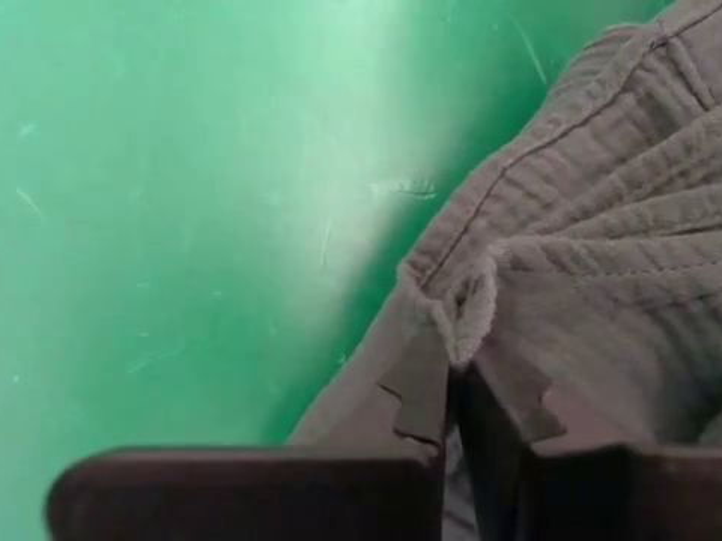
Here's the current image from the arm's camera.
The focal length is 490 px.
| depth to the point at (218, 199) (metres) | 0.142 |
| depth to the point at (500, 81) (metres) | 0.166 |
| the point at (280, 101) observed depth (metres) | 0.147 |
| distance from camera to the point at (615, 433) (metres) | 0.058 |
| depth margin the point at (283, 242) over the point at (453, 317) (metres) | 0.039 |
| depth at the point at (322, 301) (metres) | 0.147 |
